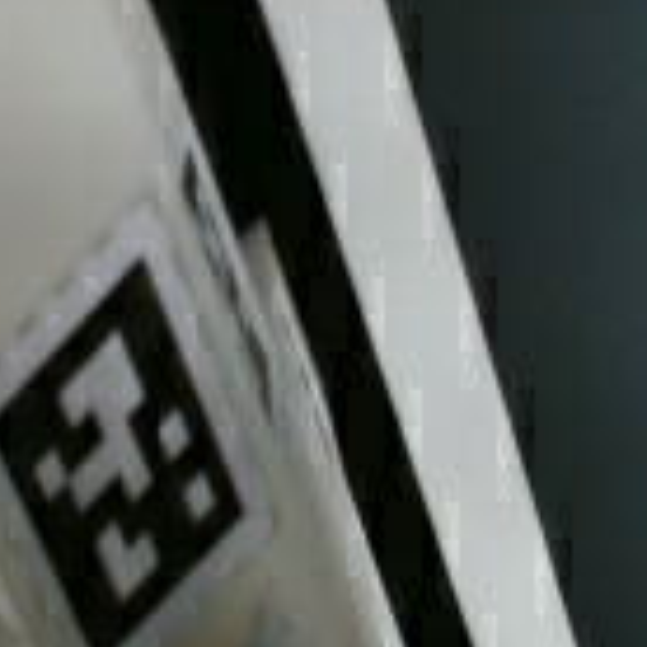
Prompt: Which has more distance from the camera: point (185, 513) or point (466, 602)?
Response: point (466, 602)

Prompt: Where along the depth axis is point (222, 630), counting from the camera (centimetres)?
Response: roughly 8.7 centimetres

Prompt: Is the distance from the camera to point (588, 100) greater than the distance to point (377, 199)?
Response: yes

